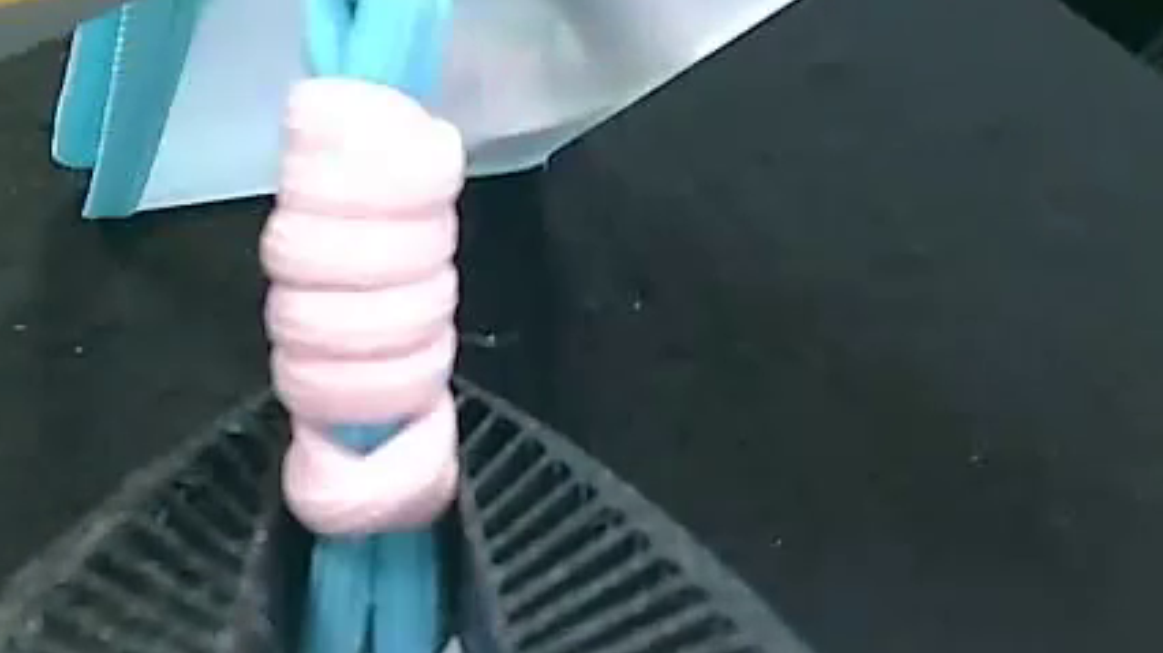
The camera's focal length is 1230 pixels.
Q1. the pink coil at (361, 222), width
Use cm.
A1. 1.6 cm

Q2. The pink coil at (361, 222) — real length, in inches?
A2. 1.6 in

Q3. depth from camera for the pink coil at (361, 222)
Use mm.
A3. 105 mm

